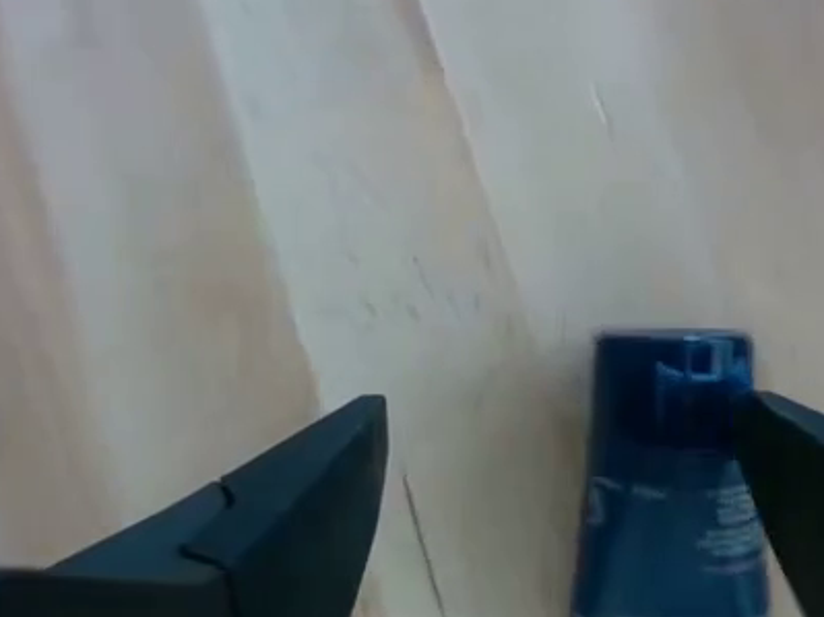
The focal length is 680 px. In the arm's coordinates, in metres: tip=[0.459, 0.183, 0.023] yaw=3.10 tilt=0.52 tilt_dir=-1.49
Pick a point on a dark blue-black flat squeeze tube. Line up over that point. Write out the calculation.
Dark blue-black flat squeeze tube: pixel (661, 506)
Going straight down, the gripper lands at: (579, 434)
Offset right in the picture ≈ 0.013 m
Offset up in the picture ≈ -0.011 m
Picture right, in the arm's axes = (cos(yaw), sin(yaw)) = (cos(3.10), sin(3.10)) = (-0.999, 0.042)
Picture up, in the arm's axes = (-sin(yaw), cos(yaw)) = (-0.042, -0.999)
Move = offset right × picture right + offset up × picture up = 0.013 × (-0.999, 0.042) + (-0.011) × (-0.042, -0.999) = (-0.013, 0.012) m
New position = tip + move = (0.459, 0.183) + (-0.013, 0.012) = (0.446, 0.195) m
Length of the move = √((-0.013)² + 0.012²) = 0.018 m
Lined up to begin with (within 0.02 m)? 0.018 < 0.02, so yes
